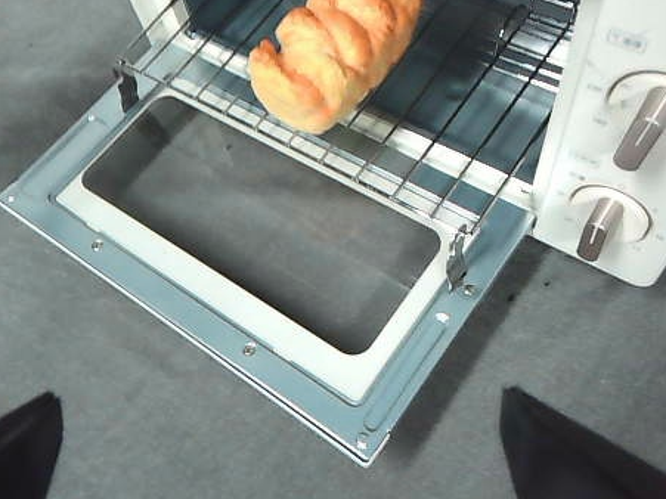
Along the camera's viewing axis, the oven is 412 millimeters out.
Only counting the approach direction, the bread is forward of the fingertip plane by 253 millimeters.
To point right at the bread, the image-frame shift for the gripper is up.
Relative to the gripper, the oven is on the right.
